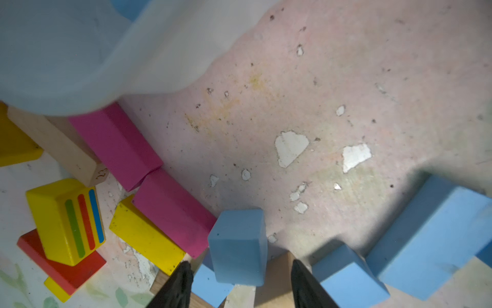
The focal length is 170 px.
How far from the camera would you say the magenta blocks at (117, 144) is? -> 10.9 cm
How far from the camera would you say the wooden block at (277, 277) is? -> 11.1 cm
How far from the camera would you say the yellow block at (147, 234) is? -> 12.5 cm
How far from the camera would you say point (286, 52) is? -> 8.4 cm
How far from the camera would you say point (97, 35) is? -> 10.2 cm
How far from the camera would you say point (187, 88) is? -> 9.9 cm
